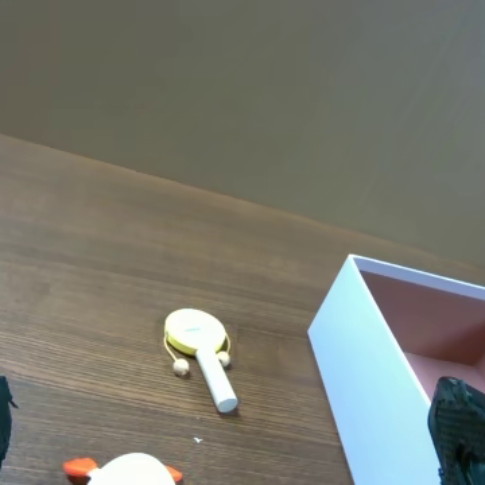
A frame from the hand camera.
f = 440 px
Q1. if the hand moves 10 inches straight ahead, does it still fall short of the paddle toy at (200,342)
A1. nope

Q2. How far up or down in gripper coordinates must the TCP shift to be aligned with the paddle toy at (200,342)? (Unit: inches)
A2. down by 5.7 inches

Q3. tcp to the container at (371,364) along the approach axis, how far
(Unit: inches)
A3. 6.5 inches

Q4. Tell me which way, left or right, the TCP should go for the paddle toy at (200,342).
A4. left

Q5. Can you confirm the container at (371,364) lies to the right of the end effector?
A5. yep

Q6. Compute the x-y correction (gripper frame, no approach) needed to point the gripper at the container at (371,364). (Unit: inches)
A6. right by 4.0 inches / down by 5.4 inches

